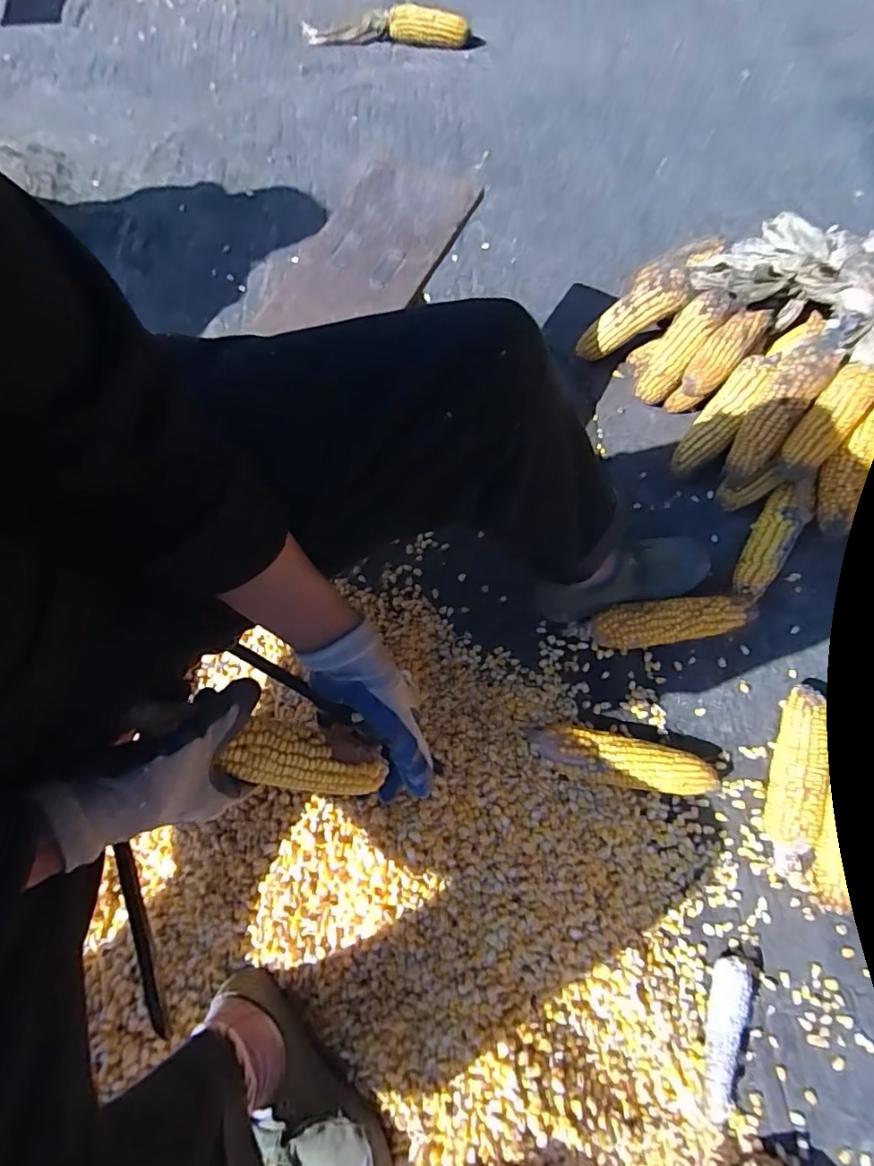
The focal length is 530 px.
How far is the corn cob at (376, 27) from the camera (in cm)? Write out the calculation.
Endpoints: (301, 24), (471, 29)
Physical size ≈ 35.3 cm
Size in pixels = √((471 - 301)² + (29 - 24)²) = 170 px
Distance = focal length · physical size / size in pixels = 530 · 35.3 / 170 = 110.1 cm
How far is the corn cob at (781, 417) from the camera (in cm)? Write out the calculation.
Endpoints: (838, 326), (718, 490)
Physical size ≈ 25.8 cm
Size in pixels = √((838 - 718)² + (490 - 326)²) = 203 px
Distance = focal length · physical size / size in pixels = 530 · 25.8 / 203 = 67.4 cm
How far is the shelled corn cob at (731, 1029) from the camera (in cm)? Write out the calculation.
Endpoints: (738, 955), (715, 1124)
Physical size ≈ 18.0 cm
Size in pixels = √((738 - 715)² + (1124 - 955)²) = 171 px
Distance = focal length · physical size / size in pixels = 530 · 18.0 / 171 = 55.8 cm
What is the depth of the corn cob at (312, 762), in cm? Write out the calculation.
Endpoints: (221, 748), (388, 772)
Physical size ≈ 12.7 cm
Size in pixels = √((388 - 221)² + (772 - 748)²) = 169 px
Distance = focal length · physical size / size in pixels = 530 · 12.7 / 169 = 39.8 cm
